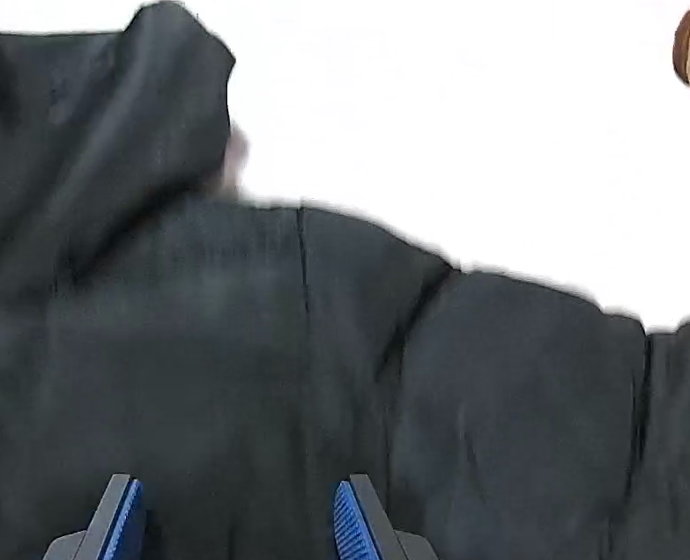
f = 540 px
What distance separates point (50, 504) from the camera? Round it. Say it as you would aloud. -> Twelve centimetres.
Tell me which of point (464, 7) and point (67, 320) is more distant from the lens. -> Point (464, 7).
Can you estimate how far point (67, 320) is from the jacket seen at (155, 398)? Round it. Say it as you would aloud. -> Five centimetres.
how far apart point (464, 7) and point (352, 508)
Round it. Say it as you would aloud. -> Fifty-six centimetres.
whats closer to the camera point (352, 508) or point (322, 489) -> Point (352, 508).
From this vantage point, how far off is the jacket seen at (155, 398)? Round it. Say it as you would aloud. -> Sixteen centimetres.
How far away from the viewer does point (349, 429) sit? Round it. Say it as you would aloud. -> Sixteen centimetres.
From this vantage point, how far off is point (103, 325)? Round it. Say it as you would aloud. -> Seventeen centimetres.
